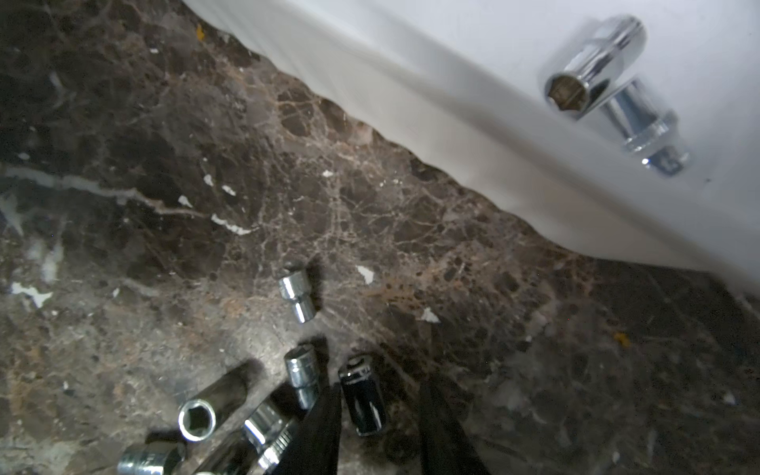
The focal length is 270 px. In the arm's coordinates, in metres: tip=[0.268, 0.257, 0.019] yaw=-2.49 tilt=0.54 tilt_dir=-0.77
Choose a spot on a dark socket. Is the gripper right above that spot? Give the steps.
Dark socket: pixel (363, 401)
Going straight down, the gripper lands at: (378, 394)
Gap right in the picture ≈ -0.005 m
Gap up in the picture ≈ -0.001 m
Picture right, in the arm's axes = (cos(yaw), sin(yaw)) = (cos(-2.49), sin(-2.49)) = (-0.795, -0.606)
Picture up, in the arm's axes = (-sin(yaw), cos(yaw)) = (0.606, -0.795)
Move = gap right × picture right + gap up × picture up = -0.005 × (-0.795, -0.606) + (-0.001) × (0.606, -0.795) = (0.003, 0.004) m
Goal = tip + move = (0.268, 0.257) + (0.003, 0.004) = (0.271, 0.261) m
Length of the move = √(0.003² + 0.004²) = 0.005 m
Lined up (within 0.02 m)? 0.005 < 0.02, so yes
